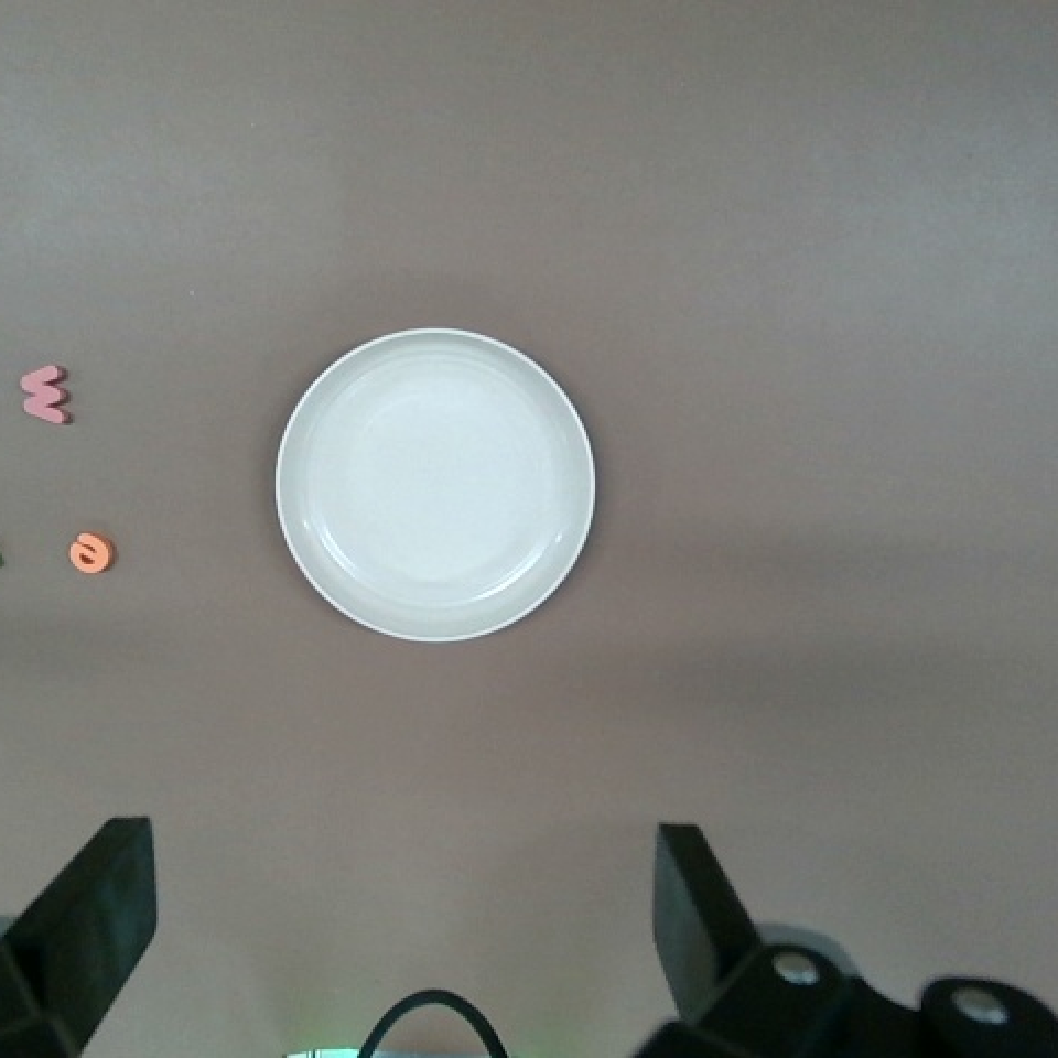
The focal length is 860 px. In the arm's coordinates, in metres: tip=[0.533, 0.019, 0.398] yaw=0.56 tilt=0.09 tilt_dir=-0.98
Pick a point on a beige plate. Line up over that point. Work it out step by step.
Beige plate: at (437, 486)
Spot straight below the gripper: (443, 497)
Gap right in the image ≈ -0.003 m
Gap up in the image ≈ 0.008 m
Image right, in the arm's axes = (cos(yaw), sin(yaw)) = (cos(0.56), sin(0.56)) = (0.847, 0.531)
Image up, in the arm's axes = (-sin(yaw), cos(yaw)) = (-0.531, 0.847)
Move = gap right × image right + gap up × image up = -0.003 × (0.847, 0.531) + 0.008 × (-0.531, 0.847) = (-0.007, 0.005) m
Target = tip + move = (0.533, 0.019) + (-0.007, 0.005) = (0.526, 0.024) m
Length of the move = √((-0.007)² + 0.005²) = 0.009 m
Already lined up (within 0.02 m)? 0.009 < 0.02, so yes
